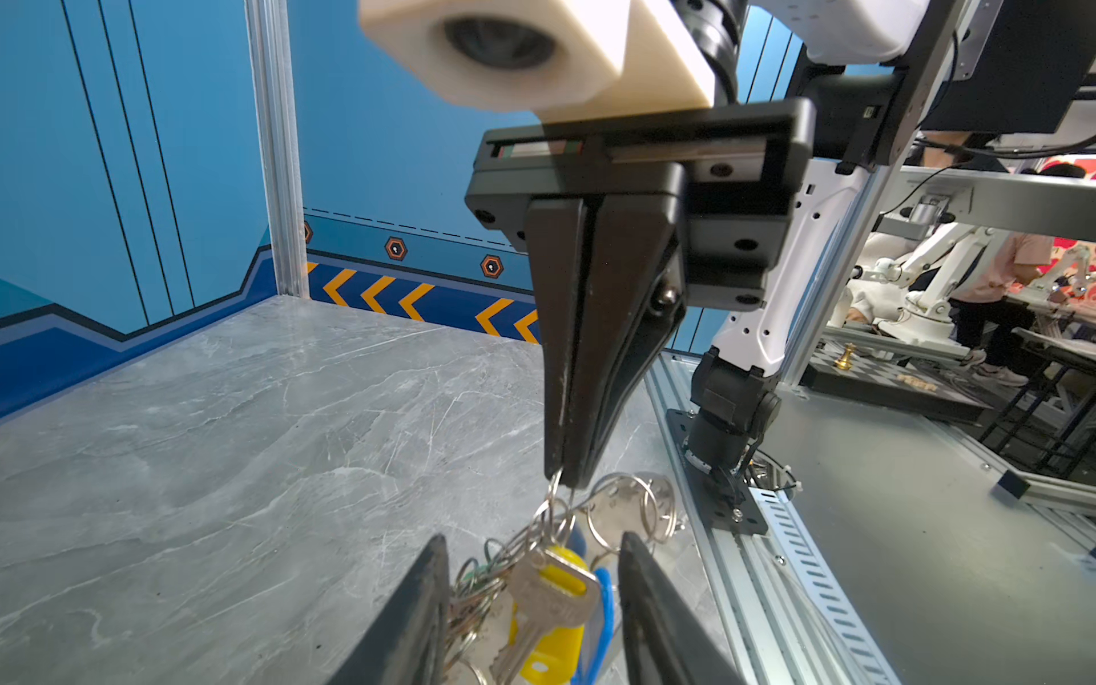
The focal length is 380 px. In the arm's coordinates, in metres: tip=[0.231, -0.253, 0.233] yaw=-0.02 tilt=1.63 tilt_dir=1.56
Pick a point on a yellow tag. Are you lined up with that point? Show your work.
Yellow tag: at (557, 655)
Going straight down, the gripper lands at: (530, 557)
Offset right in the image ~ 0.015 m
Offset up in the image ~ 0.006 m (as if seen from straight overhead; perspective puts the point's pixel below the landing spot)
Image right, in the arm's axes = (cos(yaw), sin(yaw)) = (cos(-0.02), sin(-0.02)) = (1.000, -0.020)
Image up, in the arm's axes = (-sin(yaw), cos(yaw)) = (0.020, 1.000)
Move = offset right * image right + offset up * image up = 0.015 * (1.000, -0.020) + 0.006 * (0.020, 1.000) = (0.015, 0.006) m
Target = tip + move = (0.231, -0.253) + (0.015, 0.006) = (0.246, -0.247) m
Distance to move = sqrt(0.015**2 + 0.006**2) = 0.016 m
Lined up (within 0.02 m)? 0.016 < 0.02, so yes
